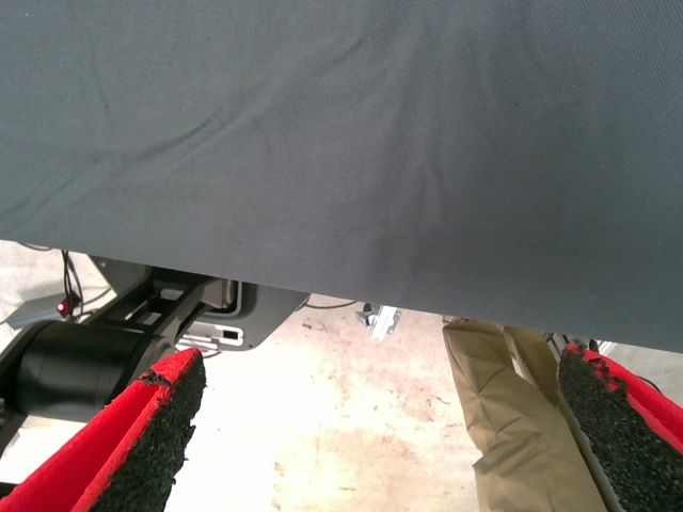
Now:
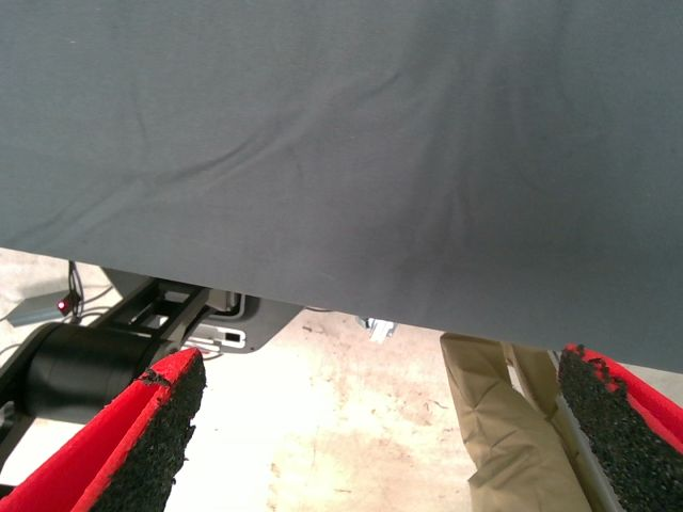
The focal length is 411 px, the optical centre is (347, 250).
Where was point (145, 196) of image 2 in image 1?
[113, 177]
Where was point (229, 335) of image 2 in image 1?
[227, 333]
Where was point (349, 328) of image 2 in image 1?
[349, 324]
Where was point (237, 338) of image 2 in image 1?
[235, 336]
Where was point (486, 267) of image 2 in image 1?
[463, 242]
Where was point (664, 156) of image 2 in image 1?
[641, 120]
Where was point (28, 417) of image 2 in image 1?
[20, 415]
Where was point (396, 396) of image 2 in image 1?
[398, 392]
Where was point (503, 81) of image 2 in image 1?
[470, 44]
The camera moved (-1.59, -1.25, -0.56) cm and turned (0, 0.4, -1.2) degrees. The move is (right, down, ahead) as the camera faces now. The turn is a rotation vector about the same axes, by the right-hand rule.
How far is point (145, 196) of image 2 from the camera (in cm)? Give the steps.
In image 1: (113, 177)
Lens distortion: small
With the camera's turn undone = (113, 177) rotated by (0, -0.4, 1.2) degrees = (111, 172)
Parallax in x = 111 − 145 = -34 px
Pixels from centre = 111 − 347 = -236 px
Depth = (focal length × move right − pixels from centre × move ahead) / parallax = (411 × (-1.59) − (-236) × (-0.56)) / (-34) = (-653.49 − 132.16) / (-34) = -785.65 / (-34) = 23.1 cm
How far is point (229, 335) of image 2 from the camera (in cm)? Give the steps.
In image 1: (227, 333)
Lens distortion: small
With the camera's turn undone = (227, 333) rotated by (0, -0.4, 1.2) degrees = (222, 331)
Parallax in x = 222 − 229 = -7 px, too small to triangulate
Depth by eye ≈ 106.6 cm
